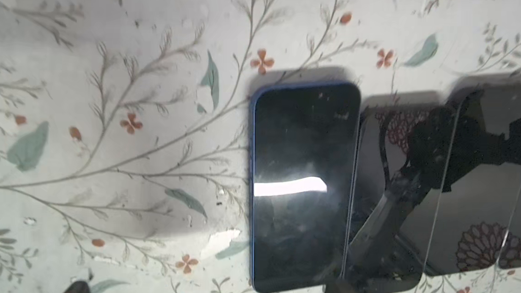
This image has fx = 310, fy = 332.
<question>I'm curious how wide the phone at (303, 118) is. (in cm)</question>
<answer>7 cm</answer>
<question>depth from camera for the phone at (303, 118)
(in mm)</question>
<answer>188 mm</answer>
